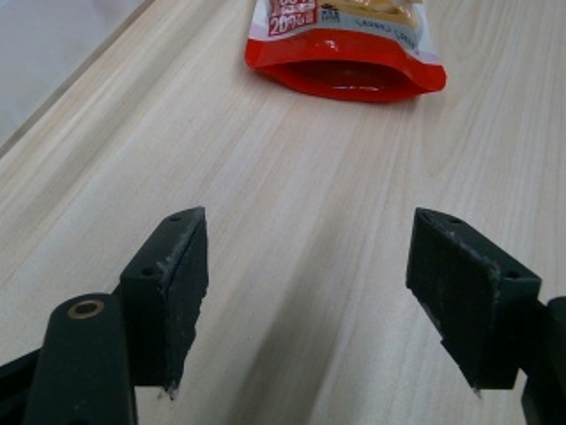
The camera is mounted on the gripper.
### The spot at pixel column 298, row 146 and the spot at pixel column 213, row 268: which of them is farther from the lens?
the spot at pixel column 298, row 146

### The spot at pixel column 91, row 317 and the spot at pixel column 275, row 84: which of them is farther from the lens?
the spot at pixel column 275, row 84

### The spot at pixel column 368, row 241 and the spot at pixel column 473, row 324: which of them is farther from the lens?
the spot at pixel column 368, row 241

